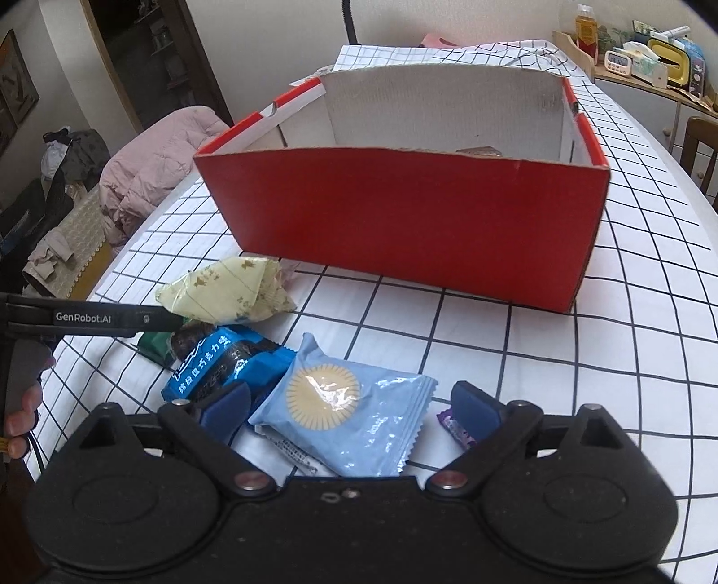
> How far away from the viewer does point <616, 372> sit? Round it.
16 centimeters
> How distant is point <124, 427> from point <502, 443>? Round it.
9 centimeters
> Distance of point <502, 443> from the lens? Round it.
7 centimeters
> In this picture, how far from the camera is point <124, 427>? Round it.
7 centimeters
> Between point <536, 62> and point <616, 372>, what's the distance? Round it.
82 centimeters
